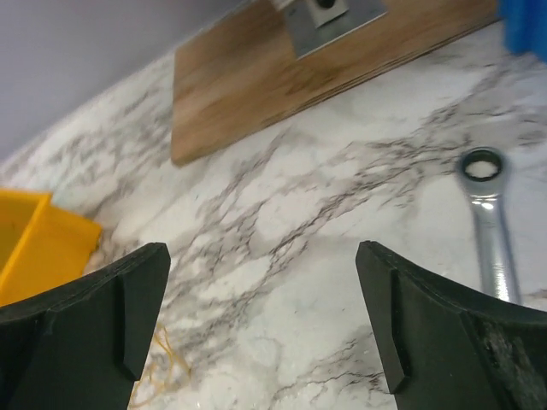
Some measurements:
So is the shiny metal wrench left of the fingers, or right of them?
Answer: Right
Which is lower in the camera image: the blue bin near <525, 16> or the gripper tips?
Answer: The gripper tips
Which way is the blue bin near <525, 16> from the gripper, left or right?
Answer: Right
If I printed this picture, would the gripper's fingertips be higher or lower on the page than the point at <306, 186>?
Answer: Lower
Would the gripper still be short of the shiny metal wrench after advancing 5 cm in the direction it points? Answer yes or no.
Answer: Yes
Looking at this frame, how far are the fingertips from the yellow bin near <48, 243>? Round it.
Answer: ~31 cm
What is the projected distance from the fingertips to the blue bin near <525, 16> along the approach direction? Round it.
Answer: ~18 cm
